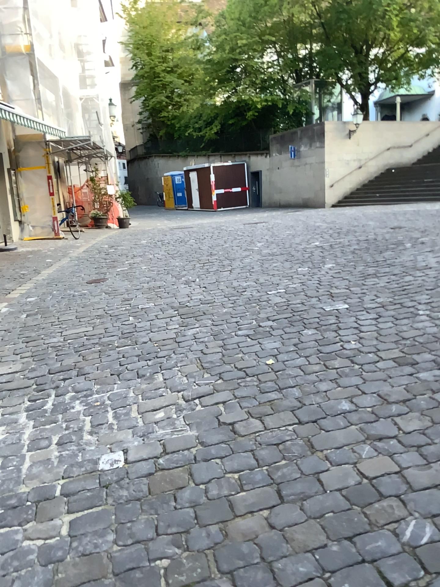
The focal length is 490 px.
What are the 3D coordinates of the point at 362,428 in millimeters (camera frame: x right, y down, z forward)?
(686, 679, 2336)

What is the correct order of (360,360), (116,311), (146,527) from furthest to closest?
(116,311) → (360,360) → (146,527)

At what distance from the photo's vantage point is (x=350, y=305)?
4285 mm

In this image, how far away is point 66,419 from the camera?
2861 mm

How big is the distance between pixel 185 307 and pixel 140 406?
2022mm

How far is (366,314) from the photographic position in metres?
3.98

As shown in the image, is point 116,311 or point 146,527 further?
point 116,311

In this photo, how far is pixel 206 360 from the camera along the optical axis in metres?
3.46

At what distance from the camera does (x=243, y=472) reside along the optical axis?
6.98ft

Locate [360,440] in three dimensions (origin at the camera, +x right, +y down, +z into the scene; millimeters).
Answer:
(649, 706, 2246)

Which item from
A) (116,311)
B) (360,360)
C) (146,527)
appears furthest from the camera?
(116,311)

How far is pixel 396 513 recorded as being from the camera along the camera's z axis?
1775 millimetres

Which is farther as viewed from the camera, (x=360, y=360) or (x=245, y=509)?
(x=360, y=360)

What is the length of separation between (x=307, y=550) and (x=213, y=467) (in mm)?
622

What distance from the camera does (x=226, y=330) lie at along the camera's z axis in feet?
13.2

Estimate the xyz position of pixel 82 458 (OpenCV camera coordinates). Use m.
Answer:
(-0.68, 0.85, 2.42)

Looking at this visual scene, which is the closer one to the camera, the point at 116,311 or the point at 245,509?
the point at 245,509

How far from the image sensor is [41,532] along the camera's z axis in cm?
193

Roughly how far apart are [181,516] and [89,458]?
70 centimetres

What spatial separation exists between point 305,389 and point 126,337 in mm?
1873

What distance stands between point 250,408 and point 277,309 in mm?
1852

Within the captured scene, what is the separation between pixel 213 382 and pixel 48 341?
1904mm

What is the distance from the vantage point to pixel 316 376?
2.97 meters
